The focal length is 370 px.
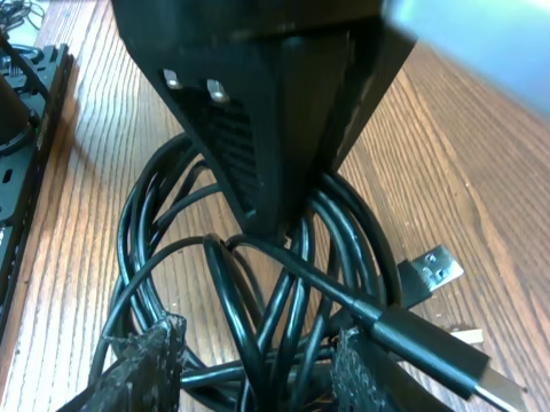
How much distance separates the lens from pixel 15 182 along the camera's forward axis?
29.7 cm

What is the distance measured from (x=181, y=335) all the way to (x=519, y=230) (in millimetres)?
281

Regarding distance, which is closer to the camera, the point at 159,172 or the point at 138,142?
the point at 159,172

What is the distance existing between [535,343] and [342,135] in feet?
0.734

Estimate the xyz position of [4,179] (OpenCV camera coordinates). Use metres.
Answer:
(-0.225, -0.022, 0.300)

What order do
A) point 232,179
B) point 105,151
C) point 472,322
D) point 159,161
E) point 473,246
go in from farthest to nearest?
point 105,151
point 473,246
point 472,322
point 159,161
point 232,179

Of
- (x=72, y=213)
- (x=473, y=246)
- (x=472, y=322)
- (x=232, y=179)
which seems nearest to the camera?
(x=232, y=179)

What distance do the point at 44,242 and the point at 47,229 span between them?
0.012 meters

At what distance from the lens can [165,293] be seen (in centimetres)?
26.7

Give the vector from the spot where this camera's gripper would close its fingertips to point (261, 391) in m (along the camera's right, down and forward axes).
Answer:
(-0.001, 0.017, 0.008)

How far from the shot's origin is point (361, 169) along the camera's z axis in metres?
0.319

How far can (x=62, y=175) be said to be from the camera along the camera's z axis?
333 millimetres

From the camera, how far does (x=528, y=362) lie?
231 millimetres

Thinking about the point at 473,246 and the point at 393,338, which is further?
the point at 473,246

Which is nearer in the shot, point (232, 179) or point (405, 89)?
point (232, 179)

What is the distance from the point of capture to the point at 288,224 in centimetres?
11.6

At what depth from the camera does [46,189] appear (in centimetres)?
32.5

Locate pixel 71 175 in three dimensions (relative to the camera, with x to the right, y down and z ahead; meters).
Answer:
(-0.185, -0.028, 0.332)

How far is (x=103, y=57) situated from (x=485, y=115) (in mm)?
418

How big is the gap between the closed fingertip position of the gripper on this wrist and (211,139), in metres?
0.060

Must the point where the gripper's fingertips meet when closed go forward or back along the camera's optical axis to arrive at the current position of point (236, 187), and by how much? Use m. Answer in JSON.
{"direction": "forward", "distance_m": 0.024}

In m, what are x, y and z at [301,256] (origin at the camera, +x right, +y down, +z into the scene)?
(0.008, 0.015, 0.112)

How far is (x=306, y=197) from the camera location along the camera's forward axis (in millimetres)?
111

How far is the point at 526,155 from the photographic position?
12.61 inches

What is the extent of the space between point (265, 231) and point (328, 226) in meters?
0.022

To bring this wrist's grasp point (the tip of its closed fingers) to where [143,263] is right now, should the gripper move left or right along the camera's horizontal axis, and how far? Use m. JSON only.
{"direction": "left", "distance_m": 0.049}

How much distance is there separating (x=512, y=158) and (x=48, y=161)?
0.415m
